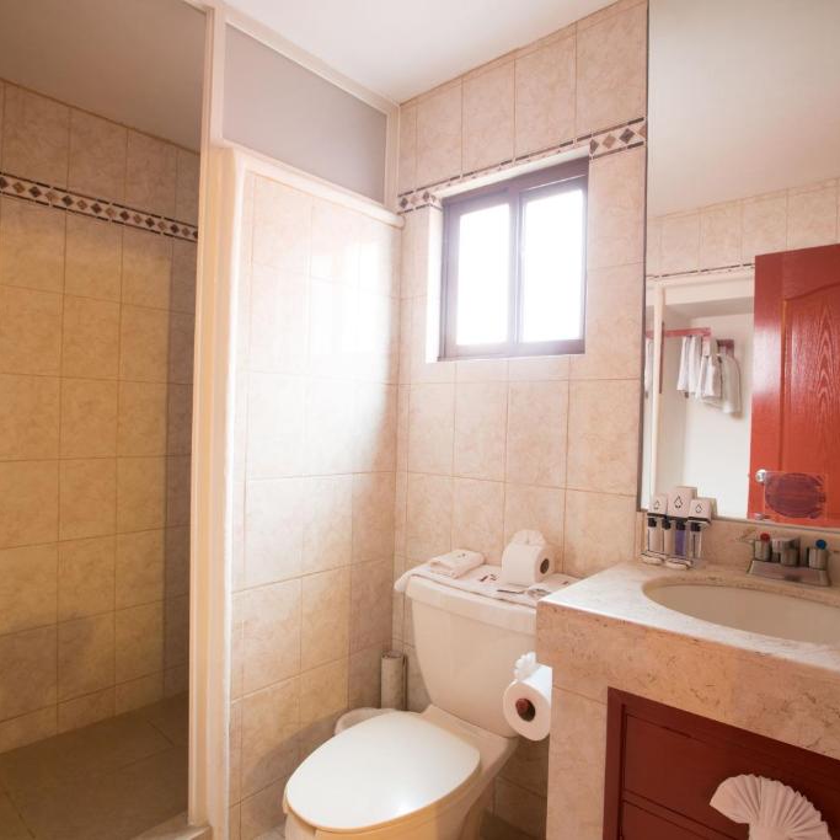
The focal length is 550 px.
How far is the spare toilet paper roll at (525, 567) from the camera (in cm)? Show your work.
Edges: (500, 565), (551, 565)
Real span ≈ 13.9 cm
Span in pixels = 551 − 500 = 51 px
Distance = focal length × real span / span in pixels = 550 × 13.9 / 51 = 149.9 cm
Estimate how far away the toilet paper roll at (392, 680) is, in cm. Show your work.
Edges: (393, 651), (393, 709)
Real span ≈ 19.6 cm
Span in pixels = 709 − 651 = 58 px
Distance = focal length × real span / span in pixels = 550 × 19.6 / 58 = 185.9 cm
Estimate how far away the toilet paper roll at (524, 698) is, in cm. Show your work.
Edges: (536, 665), (536, 742)
Real span ≈ 16.4 cm
Span in pixels = 742 − 665 = 77 px
Distance = focal length × real span / span in pixels = 550 × 16.4 / 77 = 117.1 cm
